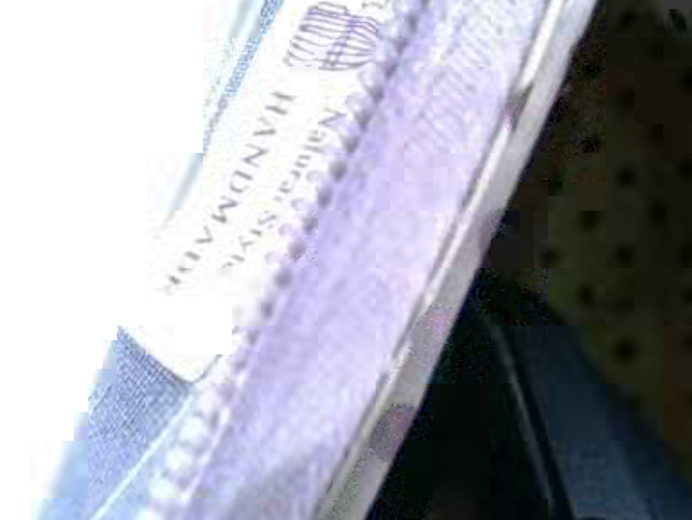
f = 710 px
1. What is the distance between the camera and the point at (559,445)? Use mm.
Somewhere near 61 mm.
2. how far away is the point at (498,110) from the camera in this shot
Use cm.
The point at (498,110) sits about 5.4 cm away.
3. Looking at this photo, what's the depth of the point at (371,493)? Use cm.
Roughly 5.6 cm from the viewpoint.
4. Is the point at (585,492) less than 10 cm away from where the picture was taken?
yes
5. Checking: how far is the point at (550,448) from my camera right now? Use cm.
Depth: 6.1 cm.
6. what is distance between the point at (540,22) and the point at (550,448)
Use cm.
roughly 3.5 cm
